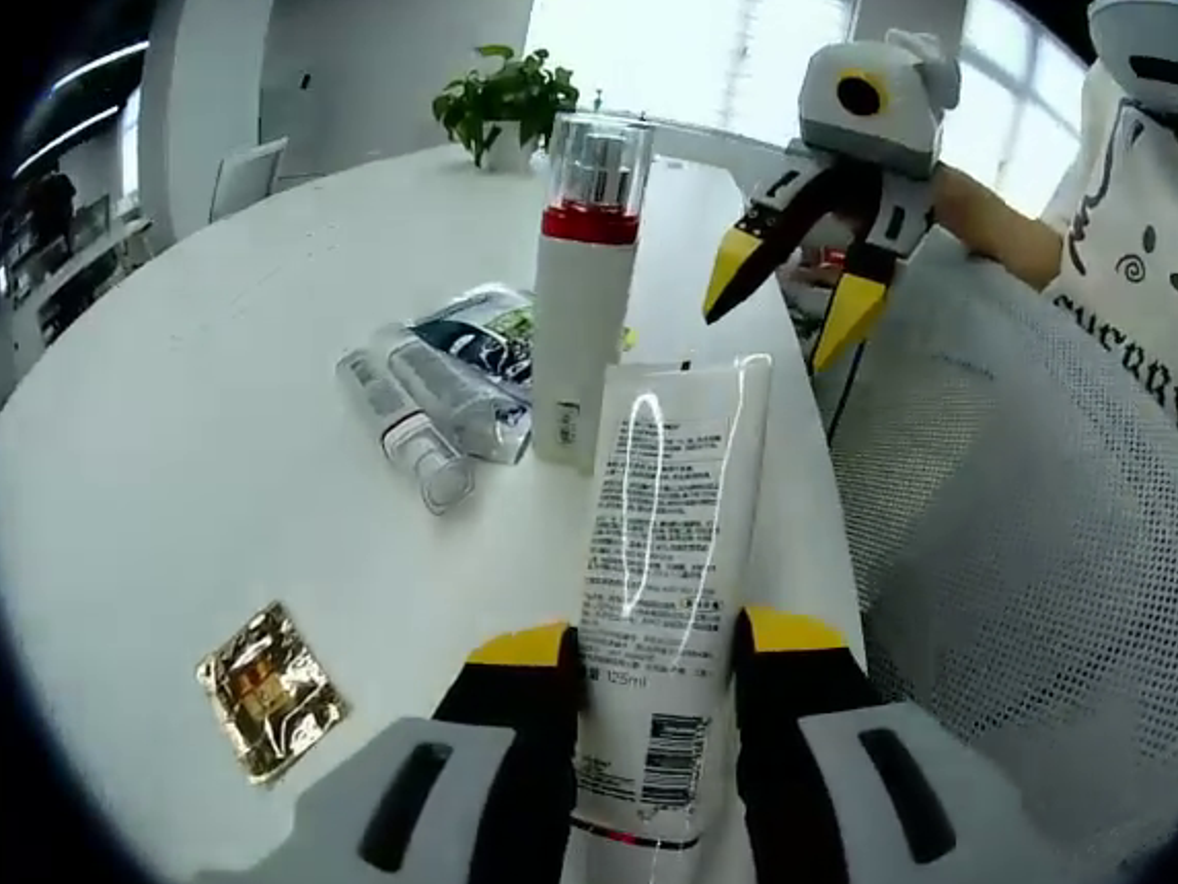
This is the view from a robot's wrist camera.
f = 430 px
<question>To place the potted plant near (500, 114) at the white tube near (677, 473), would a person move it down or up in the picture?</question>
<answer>down</answer>
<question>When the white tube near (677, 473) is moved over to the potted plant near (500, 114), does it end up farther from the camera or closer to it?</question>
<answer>farther</answer>
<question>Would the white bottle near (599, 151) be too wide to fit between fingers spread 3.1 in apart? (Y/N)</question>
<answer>N</answer>
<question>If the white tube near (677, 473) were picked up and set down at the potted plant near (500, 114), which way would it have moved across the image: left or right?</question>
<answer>left</answer>
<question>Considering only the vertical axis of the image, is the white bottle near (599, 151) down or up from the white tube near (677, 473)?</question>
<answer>up</answer>
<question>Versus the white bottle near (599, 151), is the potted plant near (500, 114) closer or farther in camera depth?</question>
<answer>farther</answer>
